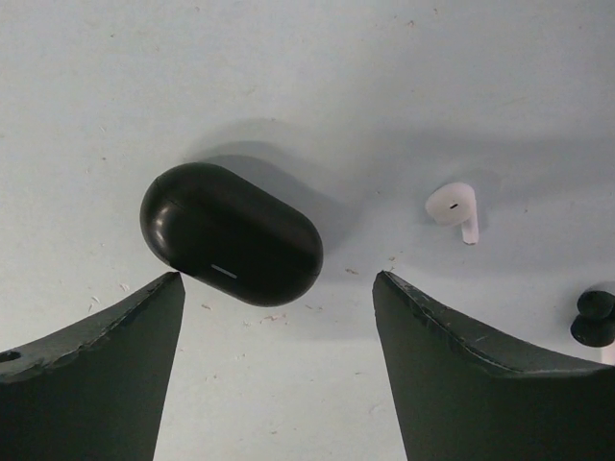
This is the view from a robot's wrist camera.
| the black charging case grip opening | 0.04 m |
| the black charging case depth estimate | 0.13 m |
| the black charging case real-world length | 0.06 m |
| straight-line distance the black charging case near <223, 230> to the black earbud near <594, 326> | 0.18 m |
